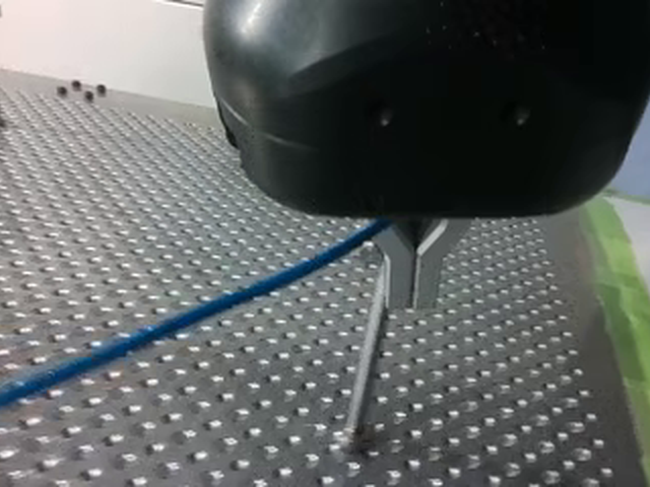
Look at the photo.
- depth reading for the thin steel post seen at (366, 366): 28.0 cm
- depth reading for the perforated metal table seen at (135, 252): 43.7 cm
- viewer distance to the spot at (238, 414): 31.3 cm
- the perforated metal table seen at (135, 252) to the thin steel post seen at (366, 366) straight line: 22.2 cm
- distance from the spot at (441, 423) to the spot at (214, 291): 16.9 cm
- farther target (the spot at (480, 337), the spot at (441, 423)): the spot at (480, 337)
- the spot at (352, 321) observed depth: 39.4 cm
